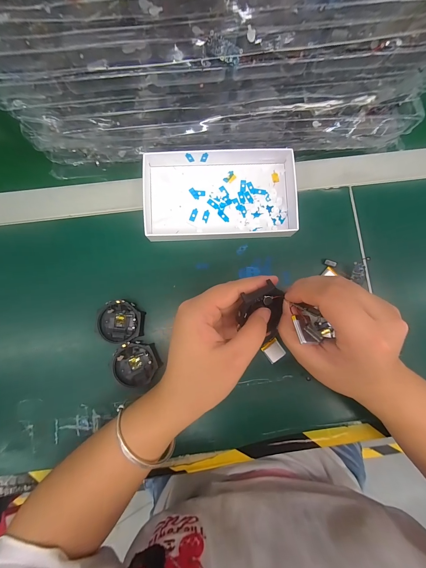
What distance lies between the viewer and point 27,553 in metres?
0.18

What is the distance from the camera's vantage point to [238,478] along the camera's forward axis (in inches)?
11.89

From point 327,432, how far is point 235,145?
1.161 ft

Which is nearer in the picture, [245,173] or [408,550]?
[408,550]

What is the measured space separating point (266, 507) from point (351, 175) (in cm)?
39.5

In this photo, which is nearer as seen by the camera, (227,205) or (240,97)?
(240,97)

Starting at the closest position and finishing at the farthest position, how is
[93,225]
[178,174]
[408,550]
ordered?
[408,550]
[178,174]
[93,225]

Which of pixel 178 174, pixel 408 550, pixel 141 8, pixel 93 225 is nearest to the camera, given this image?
pixel 141 8

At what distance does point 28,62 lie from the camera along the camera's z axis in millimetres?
203

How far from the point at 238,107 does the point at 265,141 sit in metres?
0.05

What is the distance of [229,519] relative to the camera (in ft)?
0.78

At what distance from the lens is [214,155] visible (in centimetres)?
29.2

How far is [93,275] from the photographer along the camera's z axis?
22.25 inches

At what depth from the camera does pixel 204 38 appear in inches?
7.30

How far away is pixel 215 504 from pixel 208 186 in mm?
357

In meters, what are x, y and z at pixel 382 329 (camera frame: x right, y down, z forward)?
(0.106, 0.029, 0.152)

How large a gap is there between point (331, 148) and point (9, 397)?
663mm

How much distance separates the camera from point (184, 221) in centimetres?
29.8

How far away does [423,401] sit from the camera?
0.21 meters

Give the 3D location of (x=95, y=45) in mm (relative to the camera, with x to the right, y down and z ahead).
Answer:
(-92, -187, 191)

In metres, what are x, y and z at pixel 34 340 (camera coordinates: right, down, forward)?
(-0.348, 0.110, 0.474)

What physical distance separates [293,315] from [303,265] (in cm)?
13.3
